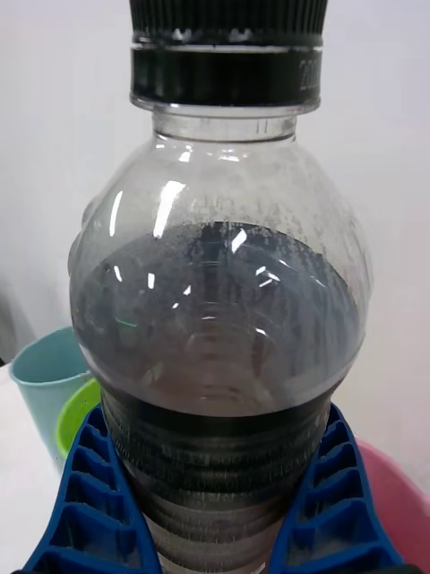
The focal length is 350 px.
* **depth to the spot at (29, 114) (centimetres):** 71.8
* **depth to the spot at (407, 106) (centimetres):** 27.5
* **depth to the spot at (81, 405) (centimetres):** 37.7
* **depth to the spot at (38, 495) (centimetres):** 53.6
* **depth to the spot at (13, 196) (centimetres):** 93.5
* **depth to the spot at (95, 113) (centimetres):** 56.9
